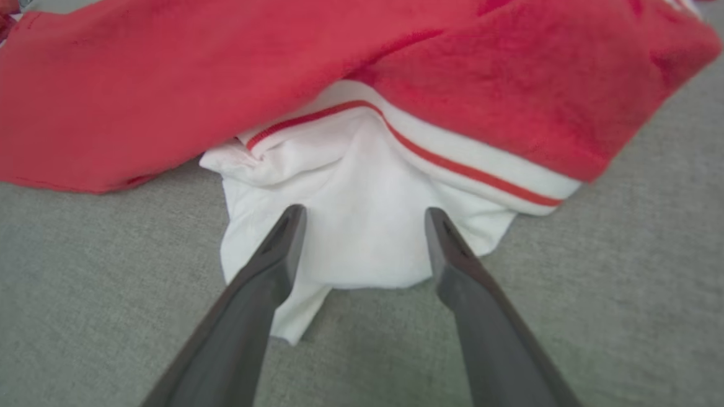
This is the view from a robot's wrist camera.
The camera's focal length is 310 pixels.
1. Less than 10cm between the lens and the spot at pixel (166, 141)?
No.
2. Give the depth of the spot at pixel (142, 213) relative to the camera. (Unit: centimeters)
15.0cm.
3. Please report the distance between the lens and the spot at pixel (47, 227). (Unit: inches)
6.4in.
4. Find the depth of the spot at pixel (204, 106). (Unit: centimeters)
13.5cm.
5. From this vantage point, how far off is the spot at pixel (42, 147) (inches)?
7.0in.
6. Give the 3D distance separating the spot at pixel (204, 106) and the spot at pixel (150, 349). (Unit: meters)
0.105m.
